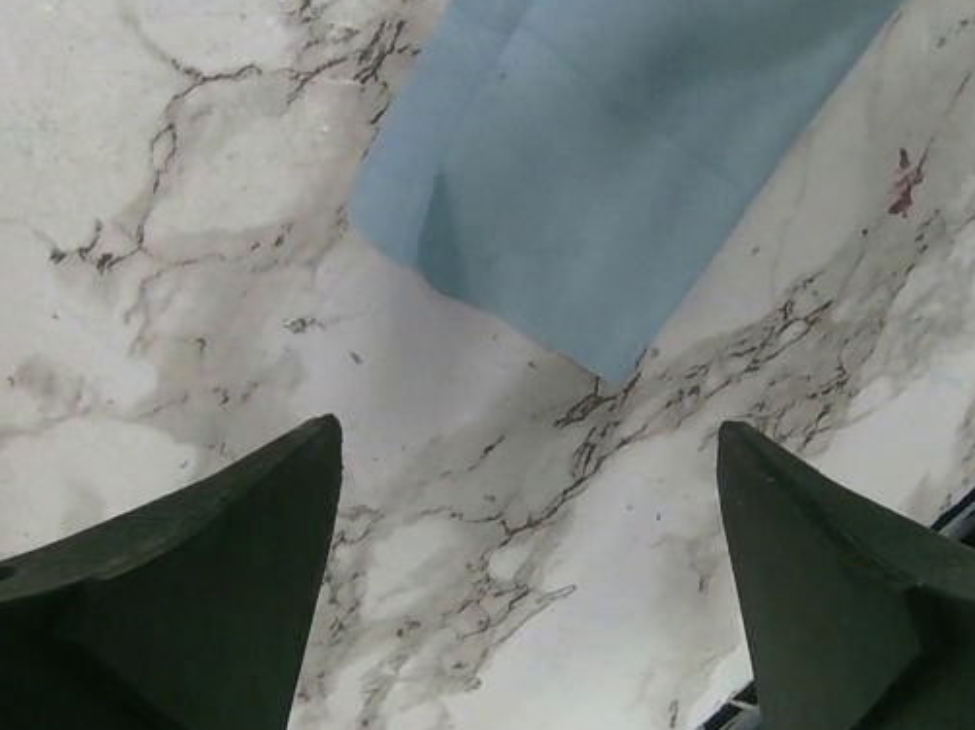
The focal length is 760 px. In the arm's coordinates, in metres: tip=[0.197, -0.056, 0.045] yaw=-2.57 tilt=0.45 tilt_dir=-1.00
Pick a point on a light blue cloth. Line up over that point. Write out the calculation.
Light blue cloth: pixel (655, 24)
Going straight down, the gripper lands at: (535, 362)
Offset right in the image ≈ 0.024 m
Offset up in the image ≈ 0.075 m
Image right, in the arm's axes = (cos(yaw), sin(yaw)) = (cos(-2.57), sin(-2.57)) = (-0.841, -0.541)
Image up, in the arm's axes = (-sin(yaw), cos(yaw)) = (0.541, -0.841)
Move = offset right × image right + offset up × image up = 0.024 × (-0.841, -0.541) + 0.075 × (0.541, -0.841) = (0.020, -0.076) m
Goal = tip + move = (0.197, -0.056) + (0.020, -0.076) = (0.217, -0.132) m
Distance to move = √(0.020² + (-0.076)²) = 0.079 m
Lined up before moving (within 0.02 m)? 0.079 ≥ 0.02, so no
